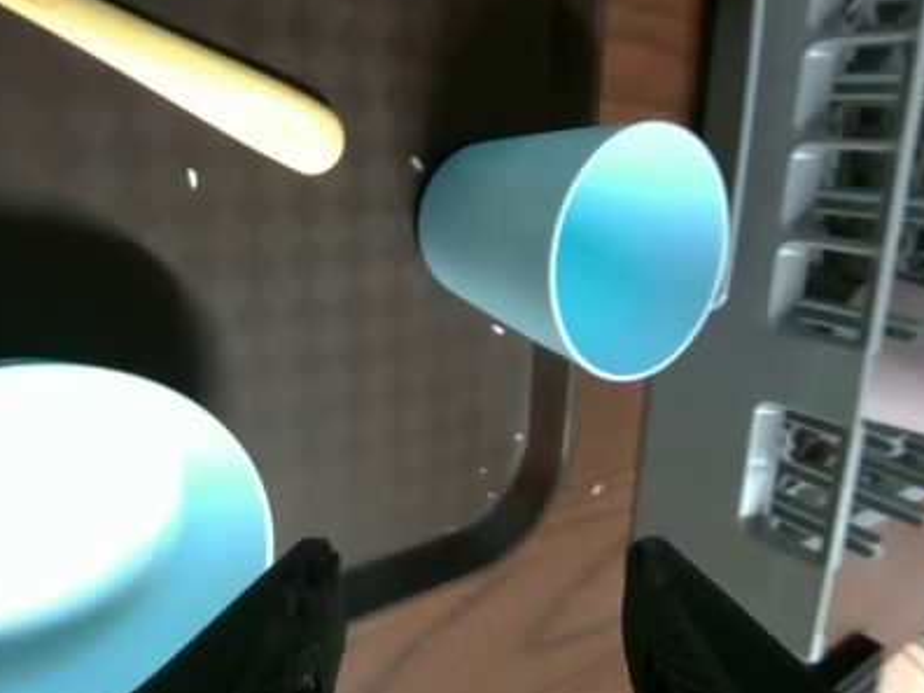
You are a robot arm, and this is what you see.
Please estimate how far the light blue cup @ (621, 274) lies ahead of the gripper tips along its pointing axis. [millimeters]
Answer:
172 mm.
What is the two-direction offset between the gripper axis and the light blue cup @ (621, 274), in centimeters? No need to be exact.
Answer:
Right by 5 cm, down by 3 cm.
